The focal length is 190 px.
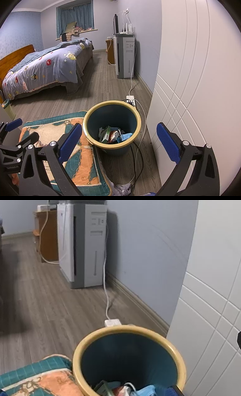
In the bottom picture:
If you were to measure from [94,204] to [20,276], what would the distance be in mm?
820

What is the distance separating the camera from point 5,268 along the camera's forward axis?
1.562 meters

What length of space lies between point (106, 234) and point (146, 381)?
0.997m

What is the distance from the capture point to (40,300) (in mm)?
1100

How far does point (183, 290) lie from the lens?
1.915 feet

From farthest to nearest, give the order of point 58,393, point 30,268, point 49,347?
1. point 30,268
2. point 49,347
3. point 58,393

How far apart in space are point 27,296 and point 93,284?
1.473 feet

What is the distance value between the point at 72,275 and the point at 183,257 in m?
0.735

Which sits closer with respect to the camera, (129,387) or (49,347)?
(129,387)

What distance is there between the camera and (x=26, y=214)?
9.060 feet

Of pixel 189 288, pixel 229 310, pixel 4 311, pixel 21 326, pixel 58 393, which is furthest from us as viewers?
pixel 4 311

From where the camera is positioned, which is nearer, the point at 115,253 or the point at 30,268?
the point at 115,253

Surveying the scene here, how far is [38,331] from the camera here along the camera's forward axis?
848mm

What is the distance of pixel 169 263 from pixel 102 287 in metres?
0.609

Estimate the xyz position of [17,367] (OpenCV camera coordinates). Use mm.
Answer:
(-399, 263, 641)

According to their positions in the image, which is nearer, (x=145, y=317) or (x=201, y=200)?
(x=201, y=200)

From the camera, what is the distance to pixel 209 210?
44.0 cm

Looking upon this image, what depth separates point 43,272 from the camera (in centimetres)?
149.0

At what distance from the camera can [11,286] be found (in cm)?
124.2

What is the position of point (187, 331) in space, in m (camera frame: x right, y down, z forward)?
(0.213, 0.098, 0.582)

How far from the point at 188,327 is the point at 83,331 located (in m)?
0.507

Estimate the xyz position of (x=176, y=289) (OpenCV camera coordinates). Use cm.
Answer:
(24.3, -4.3, 81.7)

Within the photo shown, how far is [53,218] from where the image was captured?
1.539m
